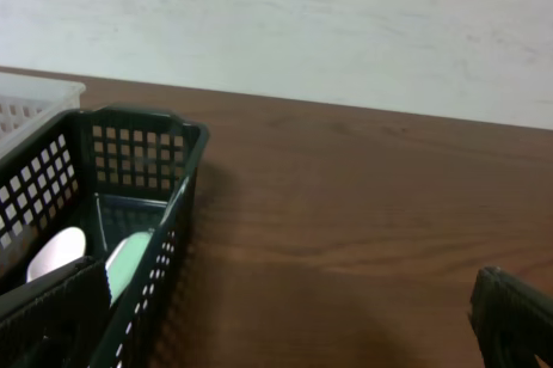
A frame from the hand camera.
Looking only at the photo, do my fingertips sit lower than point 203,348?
No.

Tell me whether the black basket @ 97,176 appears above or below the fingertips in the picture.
In the picture, the black basket @ 97,176 is above the fingertips.

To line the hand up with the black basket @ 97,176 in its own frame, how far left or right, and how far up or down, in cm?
Shift 17.7 cm to the left and 9.8 cm down.

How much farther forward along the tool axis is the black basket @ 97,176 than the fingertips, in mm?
243 mm more.

